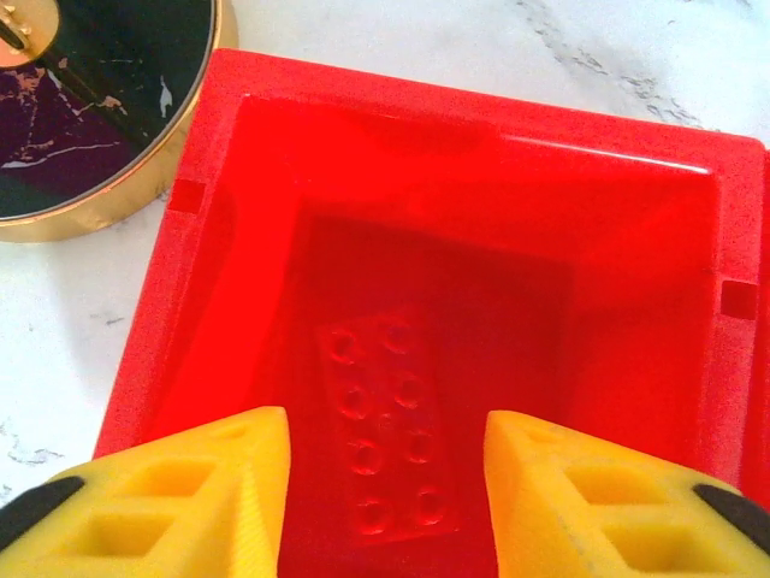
Question: If objects were handed over in order from the top of the image to the bottom, which of the red oblong lego located at 379,361 or the round black-and-gold disc located at 84,98 would be handed over first? Format: JSON
Answer: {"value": "the round black-and-gold disc"}

Question: Suppose the lens faces south horizontally: is the round black-and-gold disc located at 84,98 more to the east or west of the image centre? Format: JSON
Answer: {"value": "east"}

Question: If the image centre were the origin and the x-axis pointed left, would the round black-and-gold disc located at 84,98's x value be negative or positive? Format: JSON
Answer: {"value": "positive"}

